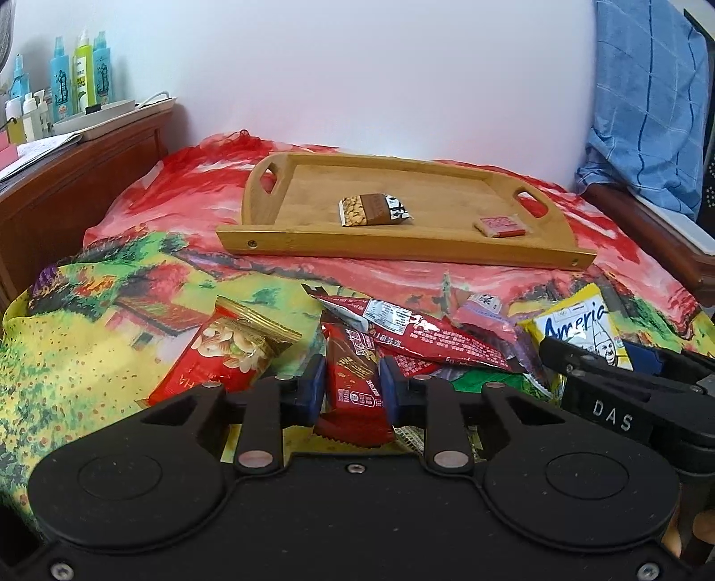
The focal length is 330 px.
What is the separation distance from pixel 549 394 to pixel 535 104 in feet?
2.260

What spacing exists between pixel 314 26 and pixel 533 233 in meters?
0.558

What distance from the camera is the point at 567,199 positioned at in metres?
0.583

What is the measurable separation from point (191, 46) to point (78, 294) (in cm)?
59.3

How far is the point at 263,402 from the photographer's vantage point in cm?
8.3

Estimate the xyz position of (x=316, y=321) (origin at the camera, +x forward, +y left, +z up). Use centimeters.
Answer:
(22.8, 2.7, -2.7)

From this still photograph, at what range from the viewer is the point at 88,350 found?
0.189 meters

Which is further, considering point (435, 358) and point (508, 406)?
point (435, 358)

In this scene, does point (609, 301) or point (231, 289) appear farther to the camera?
point (609, 301)

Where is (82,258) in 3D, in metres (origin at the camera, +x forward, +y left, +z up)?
(0.291, 0.318, 0.028)

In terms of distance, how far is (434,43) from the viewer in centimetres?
53.3

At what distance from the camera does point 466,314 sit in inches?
8.05

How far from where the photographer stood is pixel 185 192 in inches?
16.17

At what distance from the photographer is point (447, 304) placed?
251 mm

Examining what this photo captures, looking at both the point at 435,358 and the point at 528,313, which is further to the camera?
the point at 528,313

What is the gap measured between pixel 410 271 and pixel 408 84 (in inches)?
19.86

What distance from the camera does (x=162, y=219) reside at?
345 millimetres

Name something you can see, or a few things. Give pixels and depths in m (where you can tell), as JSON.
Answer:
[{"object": "peanut chocolate bar", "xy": [373, 210], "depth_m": 0.325}, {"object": "dark red snack bar", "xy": [353, 371], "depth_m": 0.135}, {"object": "long red packet", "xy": [416, 331], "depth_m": 0.195}, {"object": "wooden tray", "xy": [402, 250], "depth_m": 0.284}, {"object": "red nut packet", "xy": [228, 353], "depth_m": 0.164}, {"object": "blue cloth", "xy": [648, 103]}]
